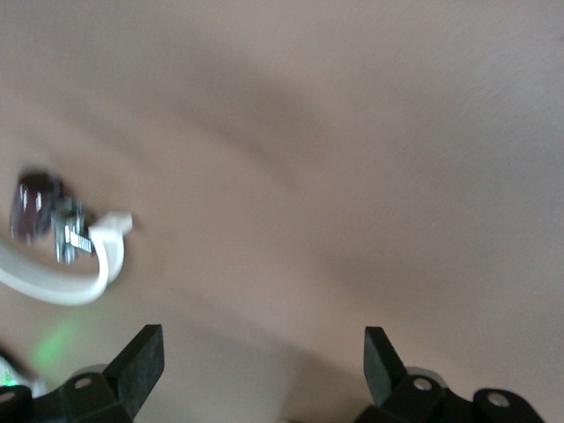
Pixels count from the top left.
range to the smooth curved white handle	33 centimeters
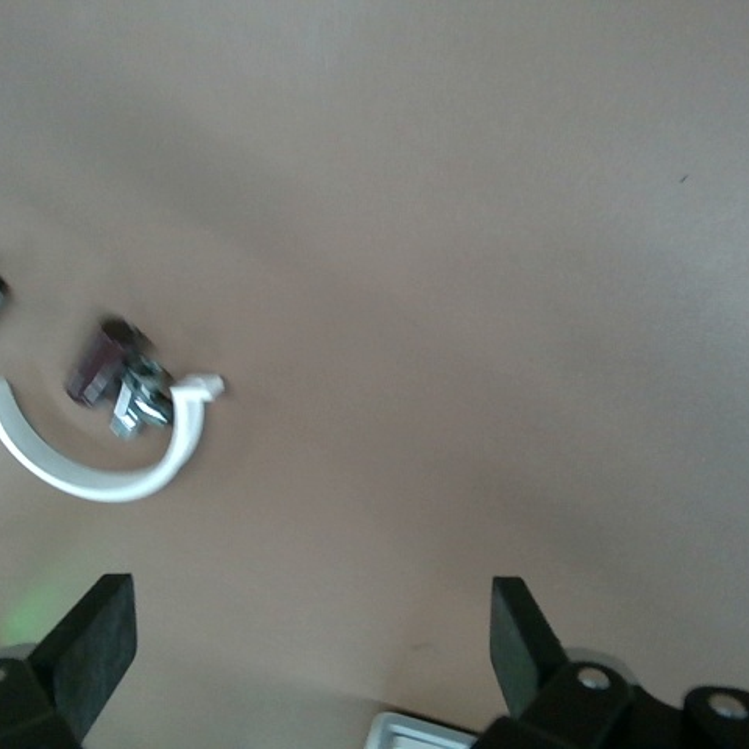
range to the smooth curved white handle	45 centimeters
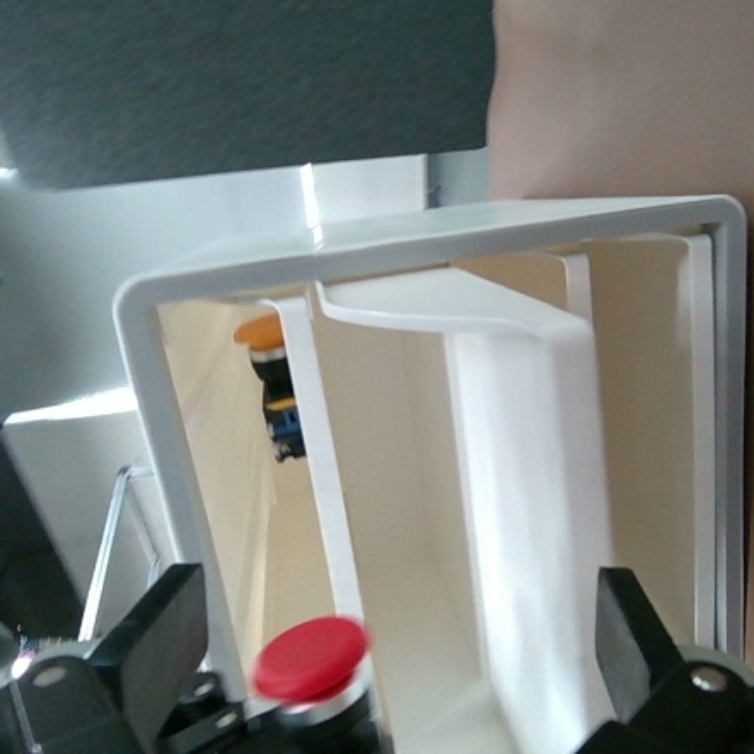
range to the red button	22 centimeters
